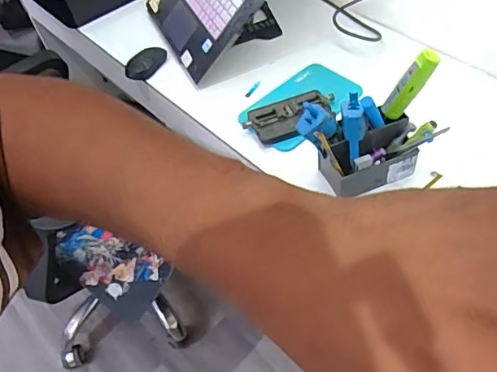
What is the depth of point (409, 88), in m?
0.722
